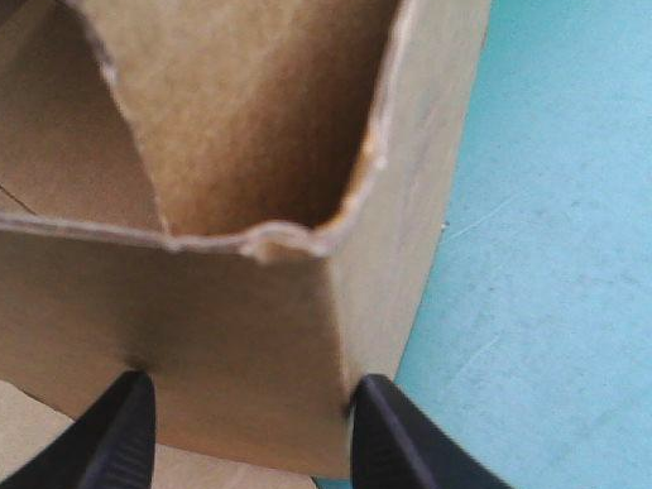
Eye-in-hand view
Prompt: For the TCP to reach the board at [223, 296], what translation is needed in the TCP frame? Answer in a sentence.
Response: Relative to the jaws and in their own frame, the board at [223, 296] is 4 mm to the left, 40 mm up and 30 mm back.

